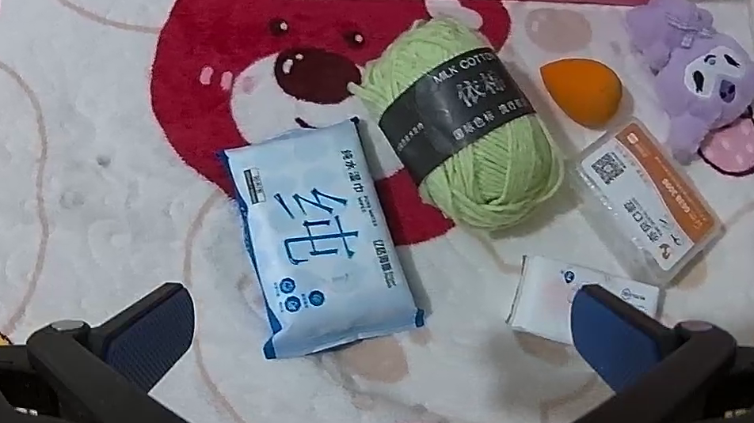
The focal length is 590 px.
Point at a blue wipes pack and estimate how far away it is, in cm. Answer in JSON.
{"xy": [319, 243], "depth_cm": 30.1}
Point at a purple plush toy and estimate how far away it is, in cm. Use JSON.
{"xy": [706, 76], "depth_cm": 33.5}
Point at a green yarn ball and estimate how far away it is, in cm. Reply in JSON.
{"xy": [508, 172], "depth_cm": 28.3}
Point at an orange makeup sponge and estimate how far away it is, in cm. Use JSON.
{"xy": [588, 90], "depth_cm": 33.8}
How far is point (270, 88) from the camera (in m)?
0.36
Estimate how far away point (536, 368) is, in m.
0.29
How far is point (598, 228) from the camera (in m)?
0.33
